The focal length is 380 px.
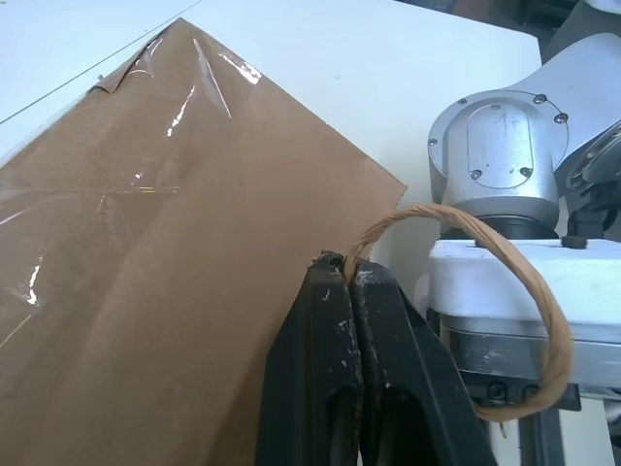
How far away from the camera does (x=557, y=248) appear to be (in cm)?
10.4

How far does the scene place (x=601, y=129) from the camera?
6.41 inches

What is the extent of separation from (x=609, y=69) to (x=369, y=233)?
0.17 metres

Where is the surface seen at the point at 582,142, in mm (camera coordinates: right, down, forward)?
(118, -41, 164)

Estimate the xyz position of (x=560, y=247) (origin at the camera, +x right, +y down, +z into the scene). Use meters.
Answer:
(0.069, 0.003, 0.105)

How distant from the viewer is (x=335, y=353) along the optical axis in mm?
60

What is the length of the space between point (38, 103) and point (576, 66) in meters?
0.36

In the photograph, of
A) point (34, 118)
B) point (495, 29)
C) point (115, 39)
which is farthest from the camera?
point (495, 29)

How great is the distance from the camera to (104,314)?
0.10 metres

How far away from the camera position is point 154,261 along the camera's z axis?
4.17 inches

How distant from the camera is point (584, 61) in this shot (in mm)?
181

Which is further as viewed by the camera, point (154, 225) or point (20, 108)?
point (20, 108)

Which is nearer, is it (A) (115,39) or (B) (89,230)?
(B) (89,230)

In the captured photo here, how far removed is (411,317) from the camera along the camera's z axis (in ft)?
0.23

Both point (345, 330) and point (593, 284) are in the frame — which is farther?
point (593, 284)

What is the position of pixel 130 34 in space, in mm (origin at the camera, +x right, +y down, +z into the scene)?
(-181, -203, 378)

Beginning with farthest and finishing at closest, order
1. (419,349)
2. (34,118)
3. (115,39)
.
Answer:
(115,39) → (34,118) → (419,349)

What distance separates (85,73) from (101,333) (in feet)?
1.04

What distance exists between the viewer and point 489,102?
0.18 metres

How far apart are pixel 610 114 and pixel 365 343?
0.567 feet

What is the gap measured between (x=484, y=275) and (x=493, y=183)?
7.7 cm

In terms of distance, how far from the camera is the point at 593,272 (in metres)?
0.09
